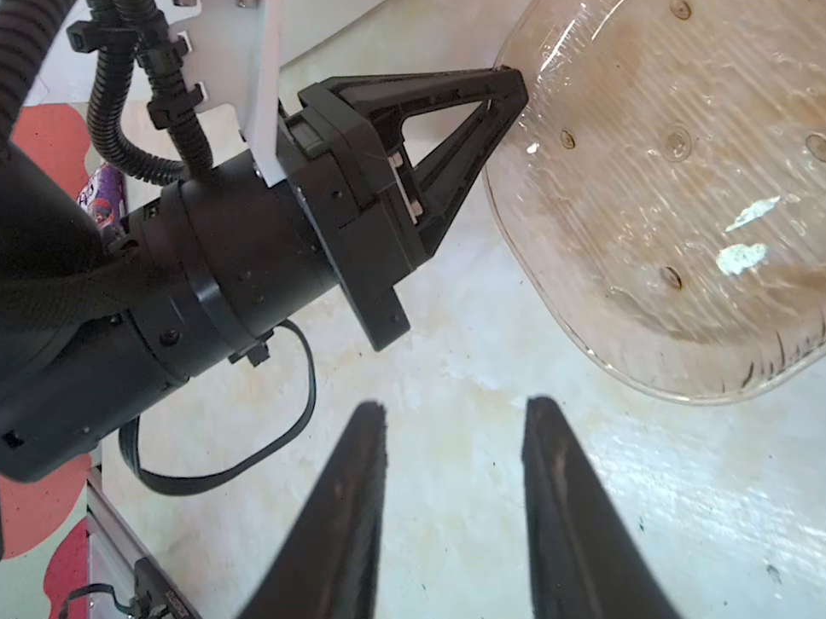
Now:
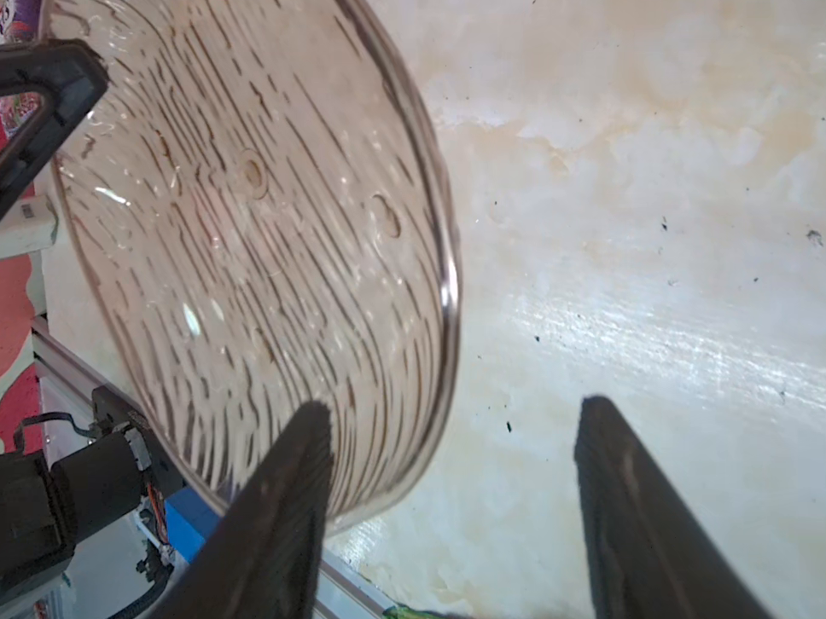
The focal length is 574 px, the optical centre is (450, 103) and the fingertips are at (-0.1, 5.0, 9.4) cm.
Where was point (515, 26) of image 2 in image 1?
[506, 299]
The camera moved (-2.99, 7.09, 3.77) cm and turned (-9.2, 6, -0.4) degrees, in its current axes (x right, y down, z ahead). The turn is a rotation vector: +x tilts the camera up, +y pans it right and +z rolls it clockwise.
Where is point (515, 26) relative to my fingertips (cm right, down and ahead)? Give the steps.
In image 1: (506, 299)
Lens distortion: small, but non-square pixels can throw off triangulation
Estimated depth ≈ 23.5 cm
Right of the camera ≈ 2.7 cm
Down from the camera ≈ -3.0 cm
From the fingertips = (right, down, depth) - fingertips = (2.7, -3.0, 23.5) - (-0.1, 5.0, 9.4) = (2.8, -8.0, 14.1) cm
Between the fingers? no
